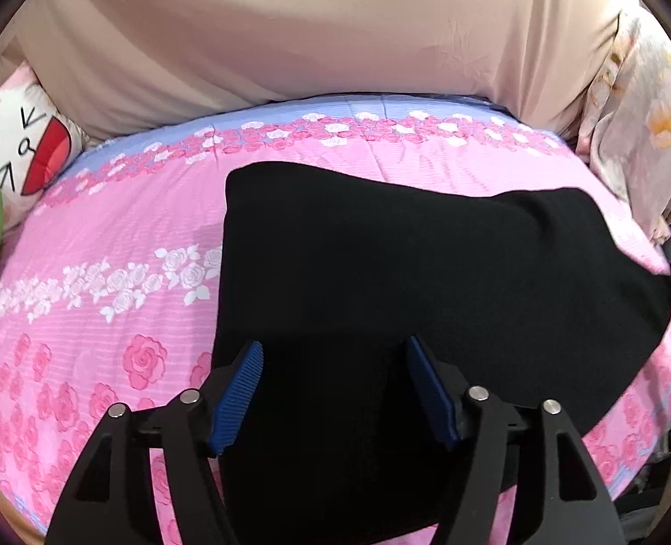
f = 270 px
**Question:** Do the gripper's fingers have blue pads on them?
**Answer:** Yes, ridged blue ones

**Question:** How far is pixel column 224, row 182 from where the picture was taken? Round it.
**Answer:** The depth of pixel column 224, row 182 is 11 inches.

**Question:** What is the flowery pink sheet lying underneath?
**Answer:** A black piece of cloth

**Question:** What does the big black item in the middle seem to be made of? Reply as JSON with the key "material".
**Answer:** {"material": "fabric"}

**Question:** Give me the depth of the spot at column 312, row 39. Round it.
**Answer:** The spot at column 312, row 39 has a depth from the camera of 12 inches.

